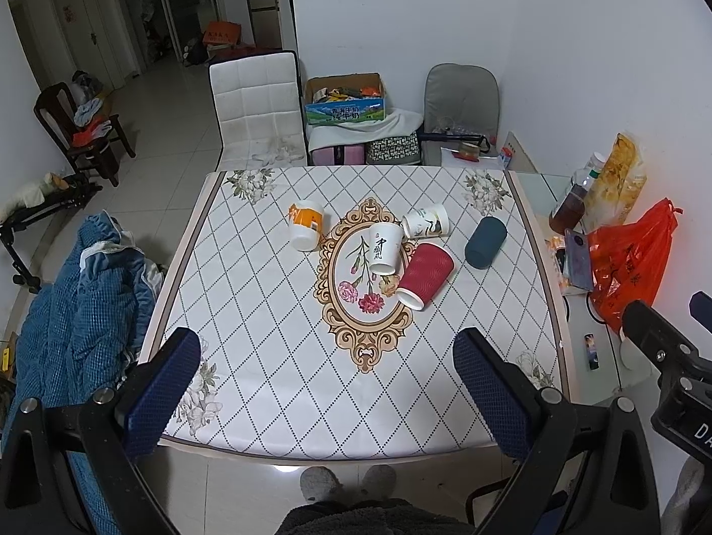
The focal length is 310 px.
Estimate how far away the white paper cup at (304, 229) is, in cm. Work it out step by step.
Actual size ≈ 12.0 cm
Edges: (302, 251), (307, 200)
Size in pixels = √((307 - 302)² + (251 - 200)²) = 51 px
Distance from the camera = focal length × actual size / size in pixels = 310 × 12.0 / 51 = 72.9 cm
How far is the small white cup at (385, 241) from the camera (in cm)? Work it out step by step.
Actual size ≈ 11.3 cm
Edges: (385, 222), (385, 275)
Size in pixels = 275 - 222 = 53 px
Distance from the camera = focal length × actual size / size in pixels = 310 × 11.3 / 53 = 66.1 cm
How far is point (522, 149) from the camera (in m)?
1.170
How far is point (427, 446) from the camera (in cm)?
43.9
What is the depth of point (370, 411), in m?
0.491
